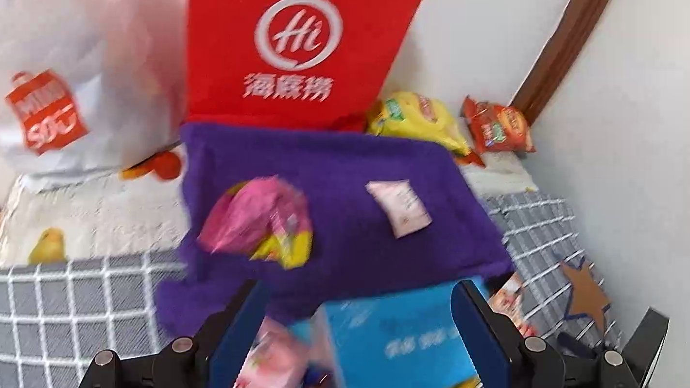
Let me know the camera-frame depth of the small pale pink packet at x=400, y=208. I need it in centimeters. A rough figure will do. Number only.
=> 34
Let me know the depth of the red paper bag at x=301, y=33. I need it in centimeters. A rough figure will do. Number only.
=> 26
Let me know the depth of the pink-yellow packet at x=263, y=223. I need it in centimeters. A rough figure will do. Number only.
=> 23
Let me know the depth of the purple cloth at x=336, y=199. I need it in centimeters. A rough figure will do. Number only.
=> 34
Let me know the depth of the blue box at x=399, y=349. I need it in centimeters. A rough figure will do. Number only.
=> 20
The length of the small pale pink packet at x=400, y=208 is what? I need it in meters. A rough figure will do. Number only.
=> 0.07
